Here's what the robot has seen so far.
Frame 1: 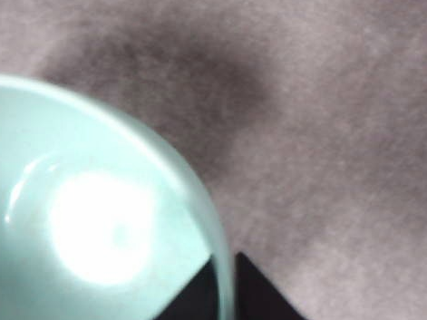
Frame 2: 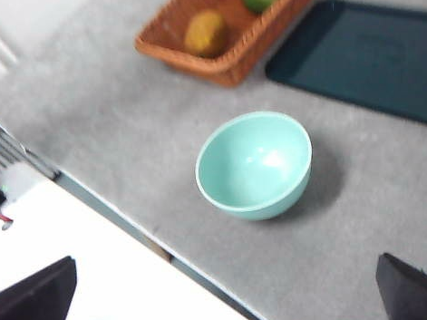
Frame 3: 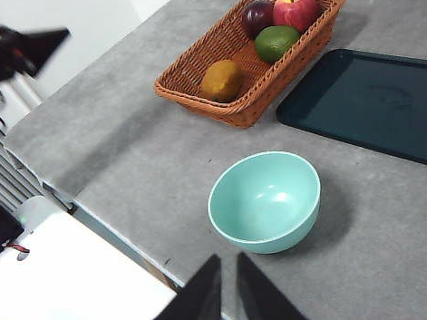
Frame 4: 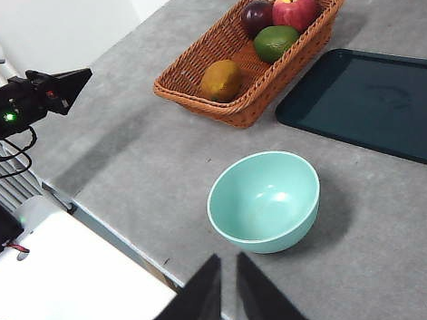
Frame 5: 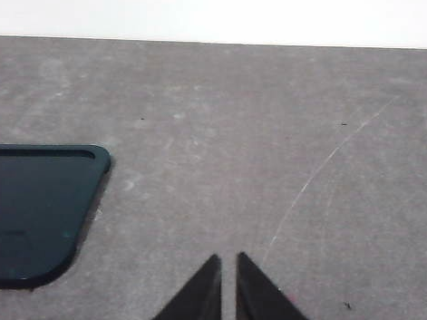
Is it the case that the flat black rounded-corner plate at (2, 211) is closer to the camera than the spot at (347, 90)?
Yes.
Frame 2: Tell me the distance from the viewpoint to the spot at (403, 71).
46.5 centimeters.
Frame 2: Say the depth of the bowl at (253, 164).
45.8 centimeters.
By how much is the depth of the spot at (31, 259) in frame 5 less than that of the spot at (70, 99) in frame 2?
41.8 centimeters.
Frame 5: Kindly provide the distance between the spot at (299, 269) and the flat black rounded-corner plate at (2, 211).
22.3 centimeters.
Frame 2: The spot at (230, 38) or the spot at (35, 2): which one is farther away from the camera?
The spot at (35, 2).
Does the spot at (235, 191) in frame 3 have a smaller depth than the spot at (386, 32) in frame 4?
Yes.
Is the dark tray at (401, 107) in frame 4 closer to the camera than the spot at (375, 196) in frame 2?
No.
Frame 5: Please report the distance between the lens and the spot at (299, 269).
27.3 centimeters.
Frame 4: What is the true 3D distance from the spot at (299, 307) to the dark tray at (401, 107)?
27.7 centimeters.
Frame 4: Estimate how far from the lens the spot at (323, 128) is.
52.2 centimeters.
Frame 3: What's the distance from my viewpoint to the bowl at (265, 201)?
47.2 centimeters.
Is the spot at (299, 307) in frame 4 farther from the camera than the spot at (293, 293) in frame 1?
Yes.
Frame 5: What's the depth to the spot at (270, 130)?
43.9 centimeters.
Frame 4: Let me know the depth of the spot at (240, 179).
47.3 centimeters.
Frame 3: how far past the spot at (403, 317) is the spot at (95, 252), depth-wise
18.6 centimeters.
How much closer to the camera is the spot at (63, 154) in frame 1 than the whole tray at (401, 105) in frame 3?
35.6 centimeters.
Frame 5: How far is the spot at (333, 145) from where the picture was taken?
41.3 centimeters.
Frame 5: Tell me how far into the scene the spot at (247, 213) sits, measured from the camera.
32.1 centimeters.
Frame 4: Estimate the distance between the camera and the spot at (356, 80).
56.1 centimeters.
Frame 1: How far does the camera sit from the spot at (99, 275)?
15.9 centimeters.
